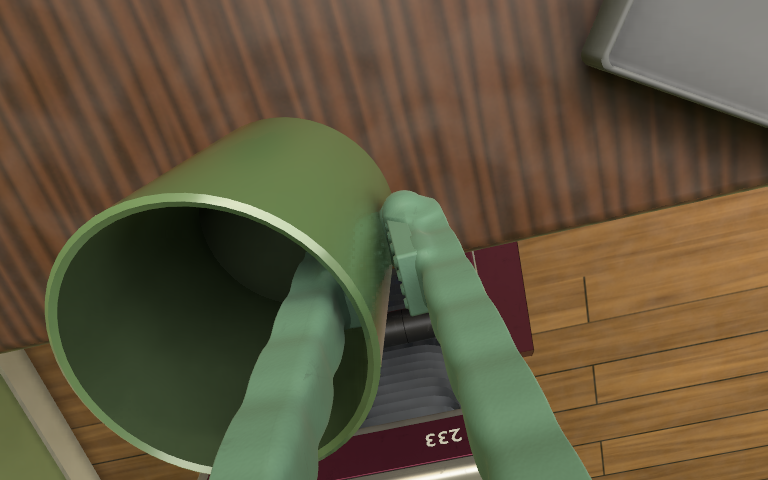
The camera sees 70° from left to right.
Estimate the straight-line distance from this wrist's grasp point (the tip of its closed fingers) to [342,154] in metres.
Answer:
0.029

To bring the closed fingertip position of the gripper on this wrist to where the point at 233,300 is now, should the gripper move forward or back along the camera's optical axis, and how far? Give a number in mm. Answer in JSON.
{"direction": "forward", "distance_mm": 37}

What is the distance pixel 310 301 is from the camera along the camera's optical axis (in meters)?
0.127

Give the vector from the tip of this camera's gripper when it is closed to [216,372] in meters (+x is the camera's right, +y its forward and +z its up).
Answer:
(-0.053, 0.006, -0.044)

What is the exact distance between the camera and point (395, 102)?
371mm

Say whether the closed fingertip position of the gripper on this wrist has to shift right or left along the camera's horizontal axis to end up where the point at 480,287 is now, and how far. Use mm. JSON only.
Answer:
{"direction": "right", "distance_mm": 21}

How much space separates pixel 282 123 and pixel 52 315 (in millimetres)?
89

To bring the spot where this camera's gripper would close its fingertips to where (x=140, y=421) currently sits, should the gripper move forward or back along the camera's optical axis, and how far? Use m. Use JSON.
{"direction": "back", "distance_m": 0.023}

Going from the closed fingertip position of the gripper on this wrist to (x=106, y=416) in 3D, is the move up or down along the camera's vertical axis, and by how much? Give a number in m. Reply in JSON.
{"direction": "down", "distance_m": 0.047}

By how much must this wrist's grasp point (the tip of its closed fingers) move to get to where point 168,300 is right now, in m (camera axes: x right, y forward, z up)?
(-0.070, 0.009, -0.021)

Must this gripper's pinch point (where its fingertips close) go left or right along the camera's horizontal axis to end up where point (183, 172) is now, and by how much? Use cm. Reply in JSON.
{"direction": "left", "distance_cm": 4.7}

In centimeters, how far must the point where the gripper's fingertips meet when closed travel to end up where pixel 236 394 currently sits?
6.7

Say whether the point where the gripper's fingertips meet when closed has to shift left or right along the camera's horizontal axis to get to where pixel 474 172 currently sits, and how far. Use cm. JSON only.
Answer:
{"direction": "right", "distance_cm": 6.5}

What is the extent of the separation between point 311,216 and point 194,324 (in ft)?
0.282

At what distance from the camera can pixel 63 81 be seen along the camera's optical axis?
36.2cm

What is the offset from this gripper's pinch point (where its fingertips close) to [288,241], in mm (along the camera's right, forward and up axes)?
(-35, 37, -1)

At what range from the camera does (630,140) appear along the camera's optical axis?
15.11 inches

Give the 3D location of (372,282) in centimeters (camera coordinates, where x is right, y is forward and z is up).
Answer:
(-0.3, 13.4, -1.0)

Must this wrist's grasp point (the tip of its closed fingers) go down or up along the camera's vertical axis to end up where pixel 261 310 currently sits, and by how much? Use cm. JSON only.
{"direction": "down", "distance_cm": 2.8}
